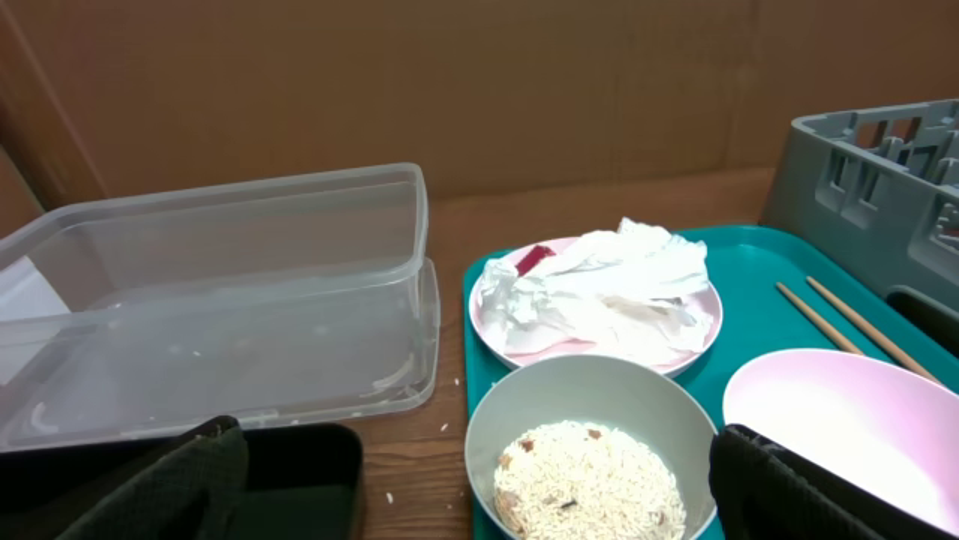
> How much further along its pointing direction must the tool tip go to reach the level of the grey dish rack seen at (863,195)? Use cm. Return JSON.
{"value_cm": 28.4}
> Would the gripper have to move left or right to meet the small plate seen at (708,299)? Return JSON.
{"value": "right"}
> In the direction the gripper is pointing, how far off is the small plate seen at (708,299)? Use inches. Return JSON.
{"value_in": 9.8}
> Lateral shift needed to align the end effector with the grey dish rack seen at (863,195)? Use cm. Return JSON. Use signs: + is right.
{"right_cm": 29.1}
